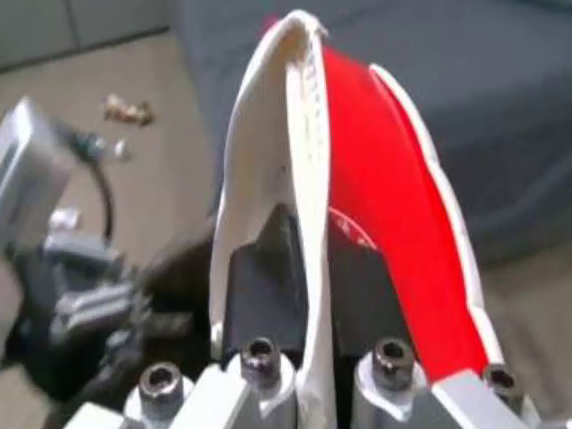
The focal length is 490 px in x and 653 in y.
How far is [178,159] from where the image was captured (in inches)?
50.51

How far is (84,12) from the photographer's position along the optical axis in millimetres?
1815

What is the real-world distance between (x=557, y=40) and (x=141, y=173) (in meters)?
0.925

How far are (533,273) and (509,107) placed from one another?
0.299 metres

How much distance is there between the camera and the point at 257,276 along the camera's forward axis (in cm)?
12.0

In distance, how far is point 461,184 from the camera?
729 millimetres

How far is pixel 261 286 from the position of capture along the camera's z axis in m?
0.117

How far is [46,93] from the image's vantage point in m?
1.657

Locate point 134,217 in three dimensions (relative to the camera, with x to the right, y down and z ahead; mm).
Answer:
(-353, 5, 1113)

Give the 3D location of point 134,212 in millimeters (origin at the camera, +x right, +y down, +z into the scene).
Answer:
(-357, -3, 1126)

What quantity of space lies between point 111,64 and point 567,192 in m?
1.514

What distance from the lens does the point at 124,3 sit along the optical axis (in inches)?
72.83

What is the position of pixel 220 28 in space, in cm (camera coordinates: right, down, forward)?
(-12.9, -26.8, 94.5)

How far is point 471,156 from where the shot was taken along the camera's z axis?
71.7cm

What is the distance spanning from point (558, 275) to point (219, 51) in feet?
2.199

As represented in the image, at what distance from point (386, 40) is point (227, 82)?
0.900ft

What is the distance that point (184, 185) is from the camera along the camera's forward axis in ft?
3.921

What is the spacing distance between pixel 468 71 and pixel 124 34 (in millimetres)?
1511
